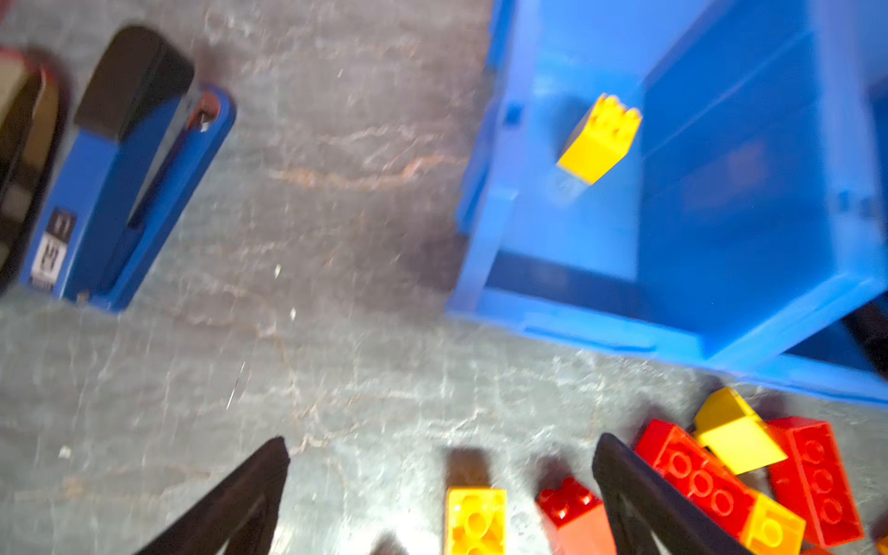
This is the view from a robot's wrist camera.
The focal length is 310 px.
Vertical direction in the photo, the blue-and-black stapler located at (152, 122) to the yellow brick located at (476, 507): down.
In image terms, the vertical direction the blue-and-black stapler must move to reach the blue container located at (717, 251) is down.
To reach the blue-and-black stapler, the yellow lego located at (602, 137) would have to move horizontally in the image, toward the left.
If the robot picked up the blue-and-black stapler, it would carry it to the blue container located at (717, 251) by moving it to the right in the frame.
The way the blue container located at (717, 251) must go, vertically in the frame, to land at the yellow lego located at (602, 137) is up.
